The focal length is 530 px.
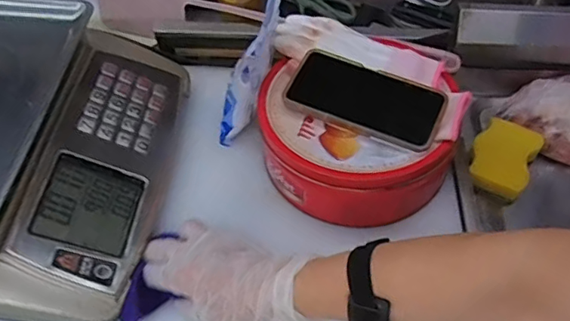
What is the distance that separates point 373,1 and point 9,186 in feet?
1.783

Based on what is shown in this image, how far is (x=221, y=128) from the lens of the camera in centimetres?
66.8

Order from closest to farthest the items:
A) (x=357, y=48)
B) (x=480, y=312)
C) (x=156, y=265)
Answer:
(x=480, y=312)
(x=156, y=265)
(x=357, y=48)

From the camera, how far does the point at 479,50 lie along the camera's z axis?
2.179 feet

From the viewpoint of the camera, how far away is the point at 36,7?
2.170ft

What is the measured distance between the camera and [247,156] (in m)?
0.656

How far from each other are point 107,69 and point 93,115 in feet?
0.224

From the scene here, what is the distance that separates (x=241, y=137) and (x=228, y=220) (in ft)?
0.363

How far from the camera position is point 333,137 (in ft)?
1.859

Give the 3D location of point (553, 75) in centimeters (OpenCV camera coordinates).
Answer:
(36.2, -11.5, 68.0)

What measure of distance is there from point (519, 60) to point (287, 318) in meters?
0.466

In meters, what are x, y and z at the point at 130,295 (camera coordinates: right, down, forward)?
(-0.147, 0.131, 0.529)

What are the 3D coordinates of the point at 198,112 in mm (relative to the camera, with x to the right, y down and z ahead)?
(-107, -60, 702)

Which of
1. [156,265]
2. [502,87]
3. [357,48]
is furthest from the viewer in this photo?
[502,87]

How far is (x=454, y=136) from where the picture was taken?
1.767ft

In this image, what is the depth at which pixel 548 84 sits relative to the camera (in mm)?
641

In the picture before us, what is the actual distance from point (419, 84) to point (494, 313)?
29.4 centimetres

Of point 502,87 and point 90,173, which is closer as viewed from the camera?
point 90,173

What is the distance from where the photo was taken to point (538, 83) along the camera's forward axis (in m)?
0.649

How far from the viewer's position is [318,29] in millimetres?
633

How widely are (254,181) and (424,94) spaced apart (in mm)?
222

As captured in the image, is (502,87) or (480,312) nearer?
(480,312)
